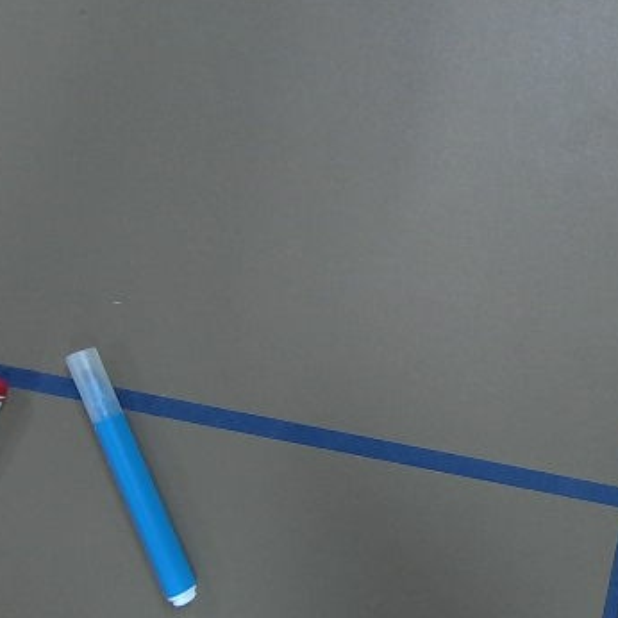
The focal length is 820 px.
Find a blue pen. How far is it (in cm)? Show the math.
Pixel: (127, 465)
Edge pixels: (81, 352), (186, 602)
Apparent size = √((186 - 81)² + (602 - 352)²) = 271 px
Physical size ≈ 13.2 cm
Distance from the camera = focal length · physical size / apparent size = 820 · 13.2 / 271 = 39.9 cm
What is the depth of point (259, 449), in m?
0.41
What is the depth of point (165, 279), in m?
0.42
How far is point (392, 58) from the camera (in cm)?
42.1
